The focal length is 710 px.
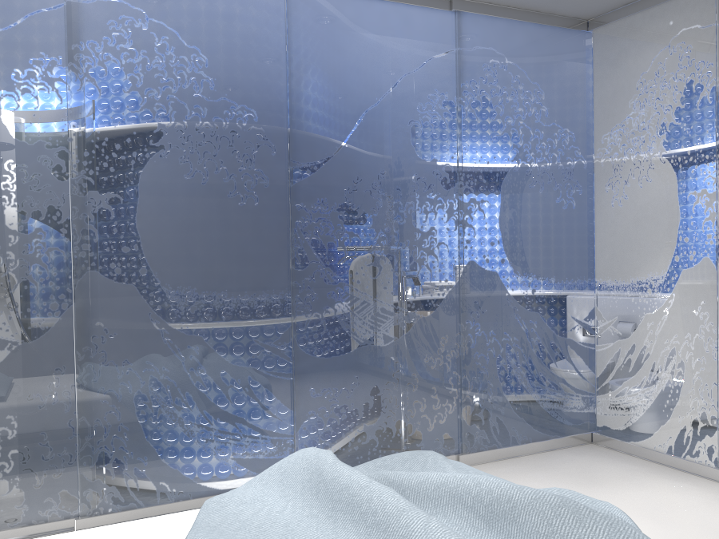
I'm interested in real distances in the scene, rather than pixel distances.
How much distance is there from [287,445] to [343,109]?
182cm

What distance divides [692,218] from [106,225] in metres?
3.10

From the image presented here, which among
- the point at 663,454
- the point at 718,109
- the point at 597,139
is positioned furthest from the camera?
the point at 597,139

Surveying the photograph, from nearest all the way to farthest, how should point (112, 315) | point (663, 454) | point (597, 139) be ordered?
point (112, 315) → point (663, 454) → point (597, 139)

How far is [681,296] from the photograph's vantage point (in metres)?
4.03

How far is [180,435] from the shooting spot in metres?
3.47

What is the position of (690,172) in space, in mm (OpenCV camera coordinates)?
(1837, -541, 3959)

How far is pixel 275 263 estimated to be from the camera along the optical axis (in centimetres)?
369

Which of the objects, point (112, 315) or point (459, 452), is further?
point (459, 452)

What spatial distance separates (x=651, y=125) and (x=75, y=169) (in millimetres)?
3185

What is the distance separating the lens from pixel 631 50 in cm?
430

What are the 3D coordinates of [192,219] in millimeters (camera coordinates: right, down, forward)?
(-826, -248, 3485)

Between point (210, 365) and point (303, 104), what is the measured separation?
1.43m

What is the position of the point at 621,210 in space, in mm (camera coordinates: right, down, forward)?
(1616, -365, 4401)

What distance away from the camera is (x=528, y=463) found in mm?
4246

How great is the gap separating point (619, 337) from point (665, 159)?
3.67 feet

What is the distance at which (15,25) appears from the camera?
3.13 meters

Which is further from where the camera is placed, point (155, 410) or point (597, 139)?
point (597, 139)

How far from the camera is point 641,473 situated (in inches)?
159

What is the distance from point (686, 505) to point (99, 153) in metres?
3.31

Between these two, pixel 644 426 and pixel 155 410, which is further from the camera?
pixel 644 426

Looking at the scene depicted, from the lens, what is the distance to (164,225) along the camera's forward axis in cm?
342

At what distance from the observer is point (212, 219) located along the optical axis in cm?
353
